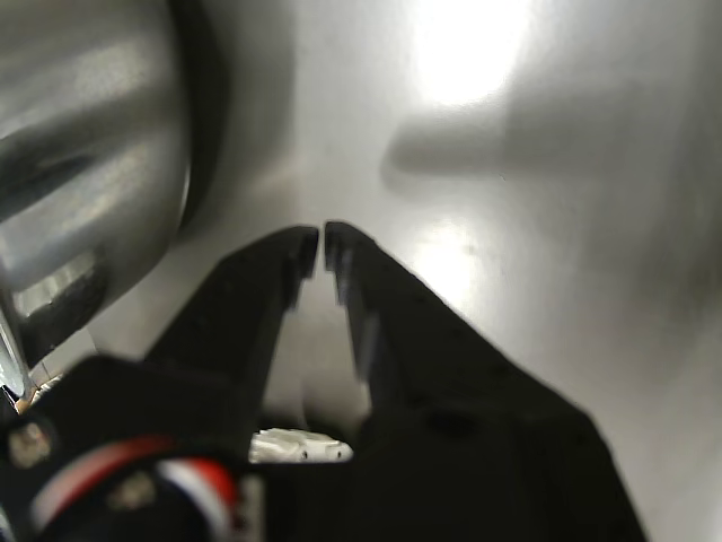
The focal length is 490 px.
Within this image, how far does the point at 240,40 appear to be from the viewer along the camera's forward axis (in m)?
0.144

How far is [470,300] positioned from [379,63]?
80mm

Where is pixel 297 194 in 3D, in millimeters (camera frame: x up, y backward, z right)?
(28, -169, -18)

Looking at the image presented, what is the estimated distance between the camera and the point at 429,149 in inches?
5.34

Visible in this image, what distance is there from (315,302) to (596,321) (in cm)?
10.7

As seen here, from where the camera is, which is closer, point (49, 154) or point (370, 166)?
point (49, 154)

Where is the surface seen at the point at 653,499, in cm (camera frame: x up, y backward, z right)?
(-9.6, -15.2, 13.0)

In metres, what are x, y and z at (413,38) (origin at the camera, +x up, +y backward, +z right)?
(0.063, -0.118, 0.017)

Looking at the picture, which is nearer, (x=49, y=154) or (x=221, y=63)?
(x=49, y=154)

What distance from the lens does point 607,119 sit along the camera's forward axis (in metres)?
0.104

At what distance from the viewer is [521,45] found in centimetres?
10.5

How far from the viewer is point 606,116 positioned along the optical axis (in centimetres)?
10.4

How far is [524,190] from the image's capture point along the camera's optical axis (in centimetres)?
12.7

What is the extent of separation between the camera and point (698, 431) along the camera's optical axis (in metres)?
0.128

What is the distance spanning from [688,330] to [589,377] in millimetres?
40

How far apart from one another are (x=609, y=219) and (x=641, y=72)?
4.3 cm

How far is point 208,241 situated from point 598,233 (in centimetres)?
15.6

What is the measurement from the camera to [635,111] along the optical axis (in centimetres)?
9.8

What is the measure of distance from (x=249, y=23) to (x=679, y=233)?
5.70 inches

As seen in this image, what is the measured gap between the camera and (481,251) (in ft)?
0.473
